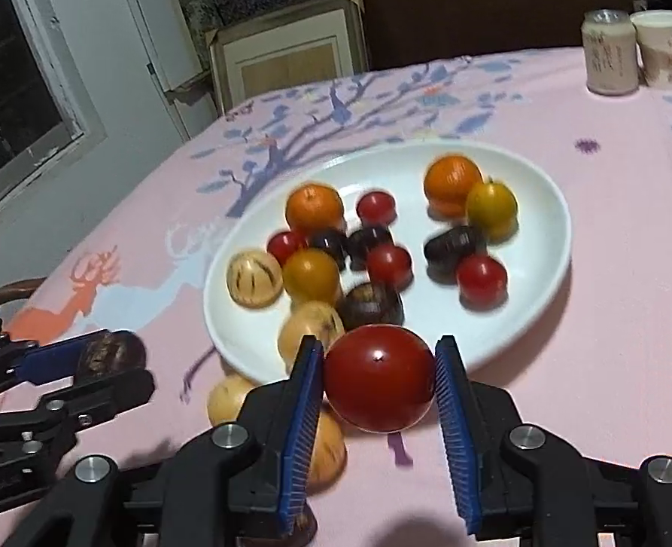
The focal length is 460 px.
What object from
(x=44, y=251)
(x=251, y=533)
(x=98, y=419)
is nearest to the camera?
(x=251, y=533)

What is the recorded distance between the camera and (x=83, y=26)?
122.4 cm

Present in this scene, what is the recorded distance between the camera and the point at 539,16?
108.3 centimetres

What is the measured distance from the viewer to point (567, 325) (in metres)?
0.246

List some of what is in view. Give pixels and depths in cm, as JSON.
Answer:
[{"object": "red tomato", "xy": [378, 379], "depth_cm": 11.4}]

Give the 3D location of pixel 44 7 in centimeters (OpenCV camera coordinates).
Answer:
(-98.0, -82.0, 109.8)

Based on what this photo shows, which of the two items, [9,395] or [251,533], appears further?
[9,395]

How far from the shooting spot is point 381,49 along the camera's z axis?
4.452ft

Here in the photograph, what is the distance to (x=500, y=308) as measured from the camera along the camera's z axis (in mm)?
263

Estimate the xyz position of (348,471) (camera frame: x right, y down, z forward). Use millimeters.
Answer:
(5, 104, 228)

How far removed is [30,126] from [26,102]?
8.1 cm

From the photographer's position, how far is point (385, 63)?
1.378 m

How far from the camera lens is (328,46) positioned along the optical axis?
4.543 feet

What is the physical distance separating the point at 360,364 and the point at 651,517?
0.256 ft

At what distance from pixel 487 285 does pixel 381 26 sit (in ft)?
4.322

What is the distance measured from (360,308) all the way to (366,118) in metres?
0.374

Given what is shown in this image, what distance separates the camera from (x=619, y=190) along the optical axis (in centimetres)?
31.4

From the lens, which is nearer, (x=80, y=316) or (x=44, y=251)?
(x=80, y=316)
